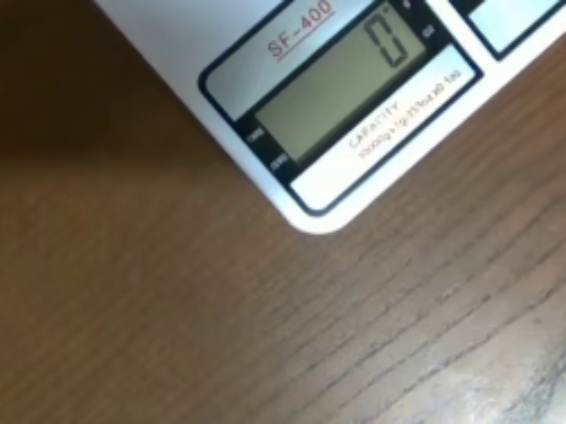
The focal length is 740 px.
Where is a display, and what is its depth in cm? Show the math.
Position in the image: (373, 55)
Edge pixels: (276, 139), (408, 25)
Span in pixels = sqrt((408 - 276)^2 + (139 - 25)^2) = 174 px
True span ≈ 5.1 cm
Distance from the camera = focal length * true span / span in pixels = 740 * 5.1 / 174 = 21.7 cm
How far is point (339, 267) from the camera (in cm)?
23.5
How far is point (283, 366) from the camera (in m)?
0.235
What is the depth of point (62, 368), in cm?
23.3
